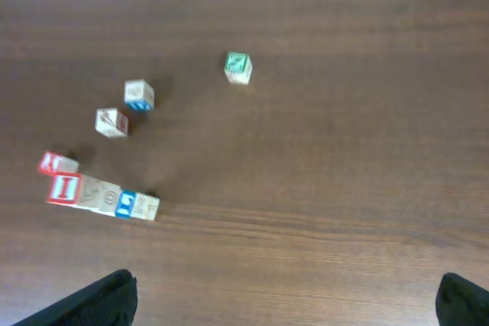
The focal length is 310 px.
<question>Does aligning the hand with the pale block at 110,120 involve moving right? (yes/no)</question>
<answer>No</answer>
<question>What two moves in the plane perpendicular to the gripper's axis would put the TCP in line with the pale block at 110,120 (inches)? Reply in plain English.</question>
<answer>It's 9.8 inches left and 1.7 inches down.</answer>
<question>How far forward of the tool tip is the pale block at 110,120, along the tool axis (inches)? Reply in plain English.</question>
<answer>14.1 inches in the pointing direction.</answer>
